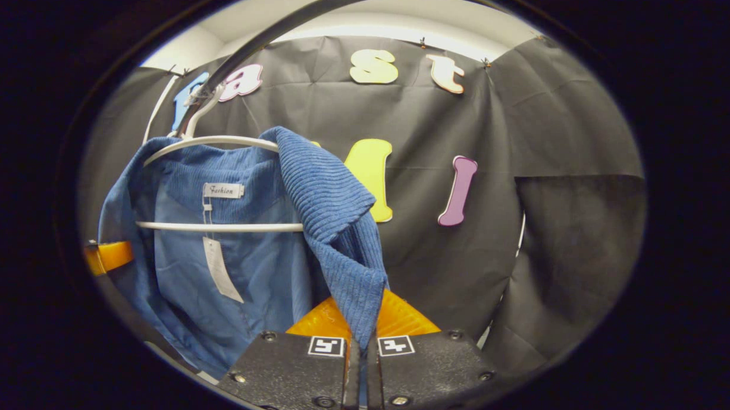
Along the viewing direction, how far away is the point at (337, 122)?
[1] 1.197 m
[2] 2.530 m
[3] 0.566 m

3

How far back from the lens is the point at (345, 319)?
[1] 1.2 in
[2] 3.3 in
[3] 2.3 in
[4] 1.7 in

2

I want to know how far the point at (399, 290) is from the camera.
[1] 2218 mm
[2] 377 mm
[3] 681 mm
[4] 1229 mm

3

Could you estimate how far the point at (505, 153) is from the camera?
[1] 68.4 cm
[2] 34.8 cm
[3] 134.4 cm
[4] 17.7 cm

1

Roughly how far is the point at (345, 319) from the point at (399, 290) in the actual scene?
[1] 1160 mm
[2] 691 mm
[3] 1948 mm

2

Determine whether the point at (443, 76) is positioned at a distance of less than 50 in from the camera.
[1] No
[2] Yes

2

